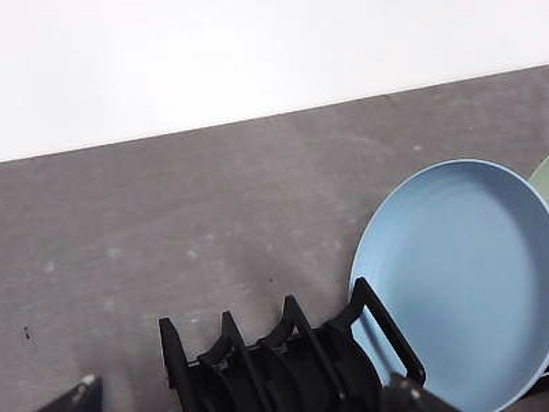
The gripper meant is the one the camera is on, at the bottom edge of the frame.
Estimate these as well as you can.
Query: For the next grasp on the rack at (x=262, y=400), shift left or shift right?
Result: right
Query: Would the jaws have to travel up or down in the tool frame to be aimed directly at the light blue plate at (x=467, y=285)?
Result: down
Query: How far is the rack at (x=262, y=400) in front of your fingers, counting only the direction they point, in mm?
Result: 266
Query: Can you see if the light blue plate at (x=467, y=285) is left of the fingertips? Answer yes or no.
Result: No
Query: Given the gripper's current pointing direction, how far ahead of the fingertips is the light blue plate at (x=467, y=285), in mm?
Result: 341
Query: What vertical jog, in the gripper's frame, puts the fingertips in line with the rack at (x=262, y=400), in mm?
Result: down by 169
